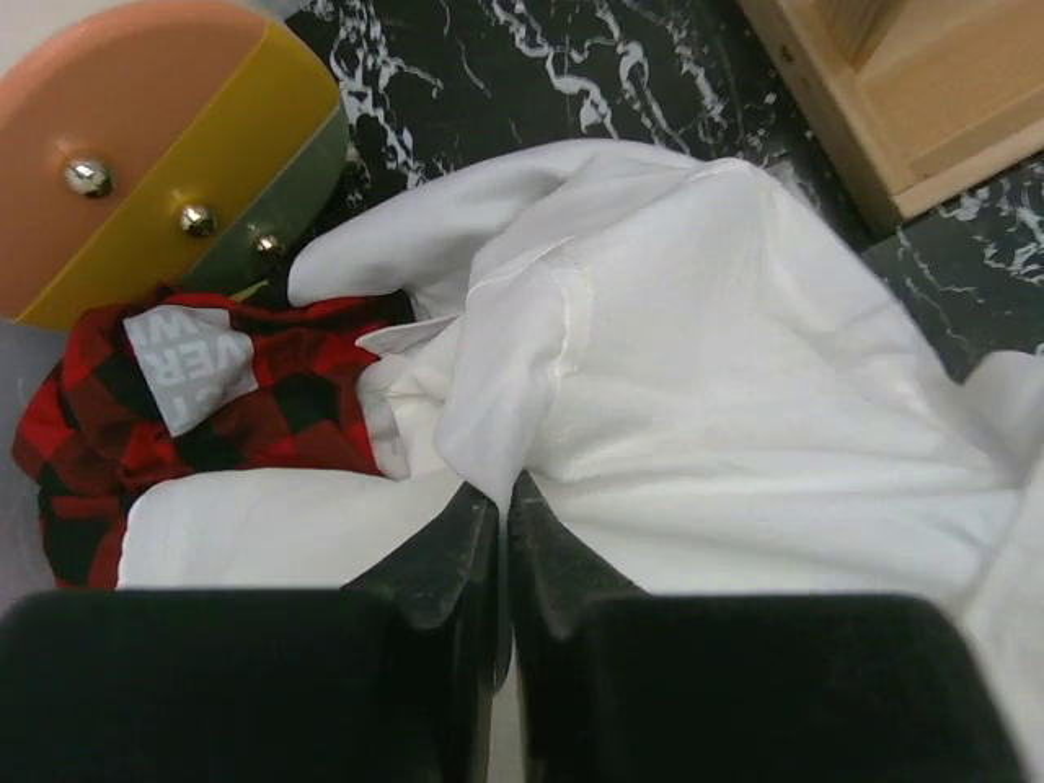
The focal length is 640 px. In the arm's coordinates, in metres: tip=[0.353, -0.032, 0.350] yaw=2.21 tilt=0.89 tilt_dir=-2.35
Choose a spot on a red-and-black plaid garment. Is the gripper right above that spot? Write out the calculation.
Red-and-black plaid garment: pixel (196, 424)
Spot straight below the gripper: (593, 424)
Gap right in the picture ≈ -0.188 m
Gap up in the picture ≈ 0.005 m
Picture right, in the arm's axes = (cos(yaw), sin(yaw)) = (cos(2.21), sin(2.21)) = (-0.597, 0.803)
Picture up, in the arm's axes = (-sin(yaw), cos(yaw)) = (-0.803, -0.597)
Move = gap right · picture right + gap up · picture up = -0.188 · (-0.597, 0.803) + 0.005 · (-0.803, -0.597) = (0.108, -0.154) m
New position = tip + move = (0.353, -0.032) + (0.108, -0.154) = (0.461, -0.186) m
Length of the move = √(0.108² + (-0.154)²) = 0.188 m
Lined up (within 0.02 m)? 0.188 ≥ 0.02, so no
